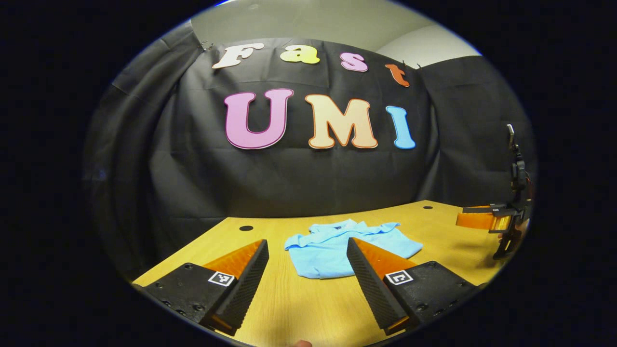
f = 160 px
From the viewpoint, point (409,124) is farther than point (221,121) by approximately 11.9 centimetres.
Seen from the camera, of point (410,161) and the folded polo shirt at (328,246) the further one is point (410,161).
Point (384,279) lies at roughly 6.5 centimetres from the camera.
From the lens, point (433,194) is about 69.1 centimetres away.
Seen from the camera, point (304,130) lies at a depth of 61.9 centimetres.
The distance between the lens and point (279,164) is 61.3 centimetres.
